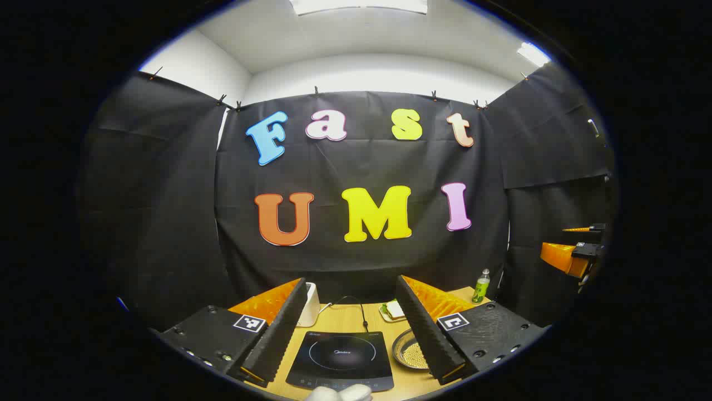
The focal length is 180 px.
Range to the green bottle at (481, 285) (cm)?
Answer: 52.2cm.
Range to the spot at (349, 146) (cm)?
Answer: 85.4cm.
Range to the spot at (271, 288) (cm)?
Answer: 77.0cm.
